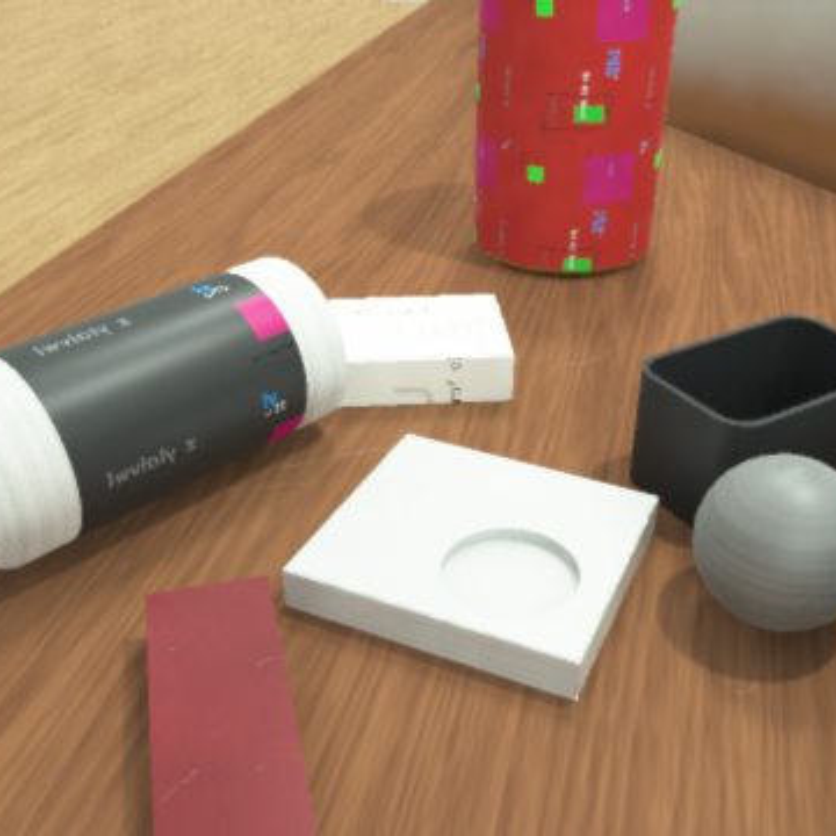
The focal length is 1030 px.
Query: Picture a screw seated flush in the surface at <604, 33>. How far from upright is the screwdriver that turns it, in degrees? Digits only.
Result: 90
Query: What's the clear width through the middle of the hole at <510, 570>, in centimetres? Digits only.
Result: 3.3
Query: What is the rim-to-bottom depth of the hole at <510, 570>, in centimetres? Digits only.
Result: 0.4
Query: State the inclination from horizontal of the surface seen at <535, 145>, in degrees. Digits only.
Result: 90
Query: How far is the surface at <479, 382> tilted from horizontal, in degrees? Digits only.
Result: 90
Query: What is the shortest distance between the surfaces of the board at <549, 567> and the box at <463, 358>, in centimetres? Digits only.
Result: 3.3
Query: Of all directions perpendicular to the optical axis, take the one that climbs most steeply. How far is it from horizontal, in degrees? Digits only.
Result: 59
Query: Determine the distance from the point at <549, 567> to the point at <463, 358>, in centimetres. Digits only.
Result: 9.1
